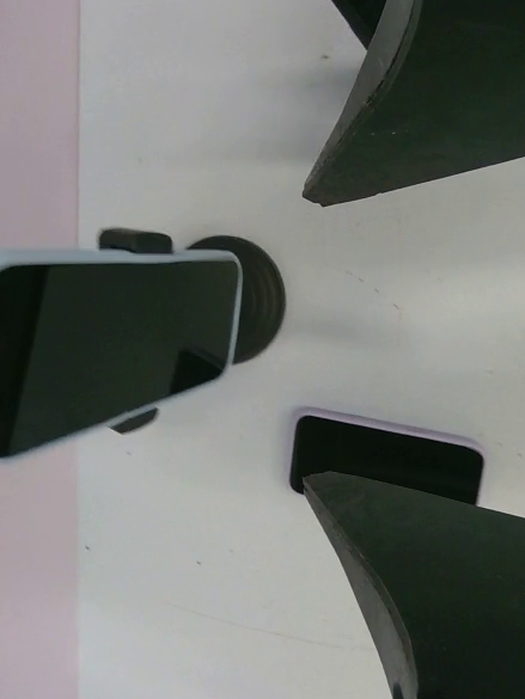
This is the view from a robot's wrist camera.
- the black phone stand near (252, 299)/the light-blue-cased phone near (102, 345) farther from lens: black phone stand
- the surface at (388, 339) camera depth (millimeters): 371
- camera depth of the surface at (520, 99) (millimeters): 85
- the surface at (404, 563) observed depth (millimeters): 94
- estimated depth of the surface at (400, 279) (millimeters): 363
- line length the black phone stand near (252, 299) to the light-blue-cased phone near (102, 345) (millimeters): 215
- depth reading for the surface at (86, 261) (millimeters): 170
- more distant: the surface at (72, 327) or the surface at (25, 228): surface at (25, 228)
